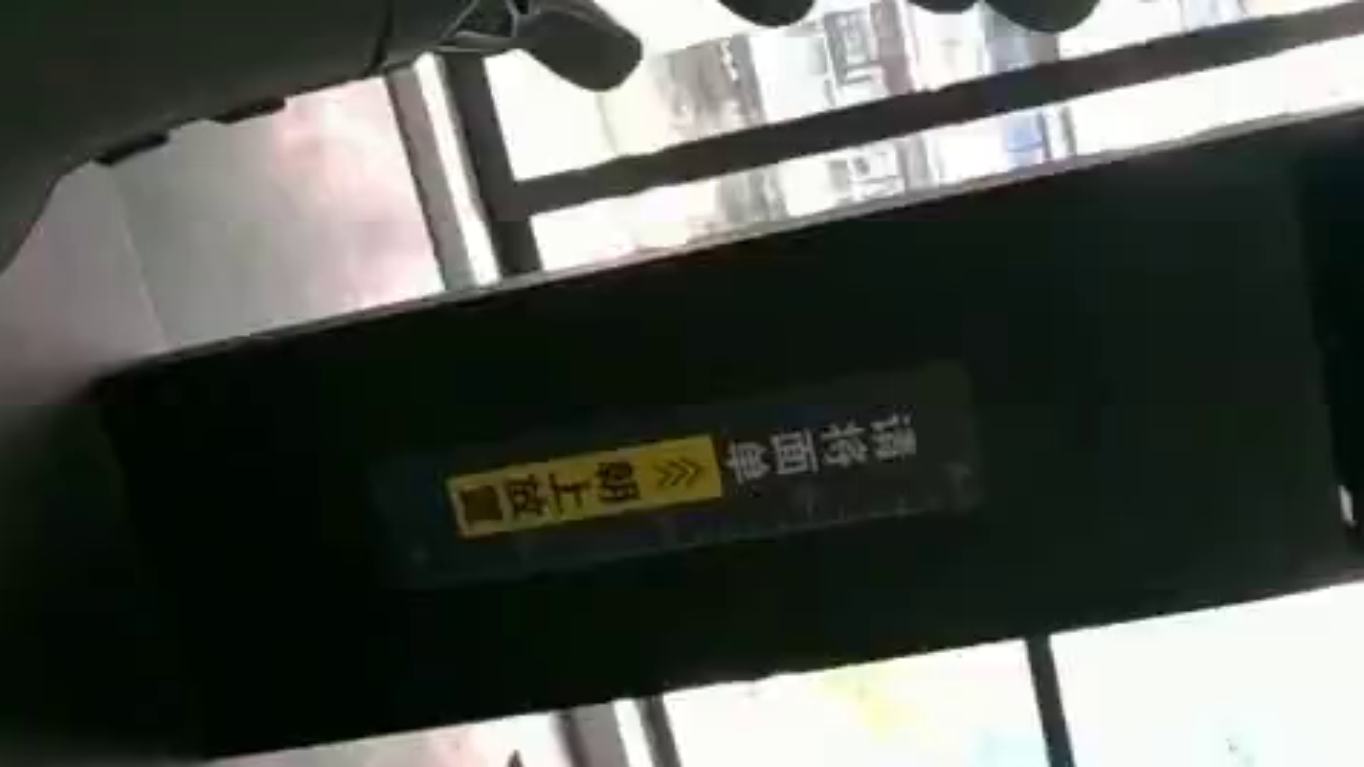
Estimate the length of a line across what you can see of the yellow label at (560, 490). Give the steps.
Actual span ≈ 9.1 cm
Opposite edges: (453, 508), (720, 465)
Span in pixels = √((720 - 453)² + (508 - 465)²) = 270 px
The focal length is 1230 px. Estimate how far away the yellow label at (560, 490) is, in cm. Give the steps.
Depth = focal length · actual span / span in pixels = 1230 · 9.1 / 270 = 41.5 cm
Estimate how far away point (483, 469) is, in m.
0.403
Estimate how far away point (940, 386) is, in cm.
37.8
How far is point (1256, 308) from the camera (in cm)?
36.0
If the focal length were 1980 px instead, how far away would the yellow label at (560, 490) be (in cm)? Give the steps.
Depth = focal length · actual span / span in pixels = 1980 · 9.1 / 270 = 66.7 cm
